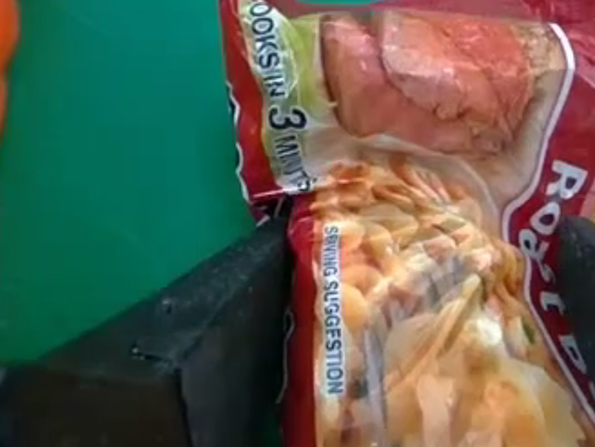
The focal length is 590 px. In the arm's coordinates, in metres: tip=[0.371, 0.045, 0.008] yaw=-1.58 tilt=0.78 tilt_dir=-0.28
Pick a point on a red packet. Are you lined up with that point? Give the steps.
Red packet: at (459, 171)
Spot straight below the gripper: (429, 242)
Error right in the picture ~ 0.000 m
Error up in the picture ~ 0.009 m
Picture right, in the arm's axes = (cos(yaw), sin(yaw)) = (cos(-1.58), sin(-1.58)) = (-0.009, -1.000)
Picture up, in the arm's axes = (-sin(yaw), cos(yaw)) = (1.000, -0.009)
Move = error right * picture right + error up * picture up = 0.000 * (-0.009, -1.000) + 0.009 * (1.000, -0.009) = (0.009, 0.000) m
Goal = tip + move = (0.371, 0.045) + (0.009, 0.000) = (0.380, 0.045) m
Distance to move = sqrt(0.009**2 + 0.000**2) = 0.009 m
Lined up (within 0.02 m)? 0.009 < 0.02, so yes
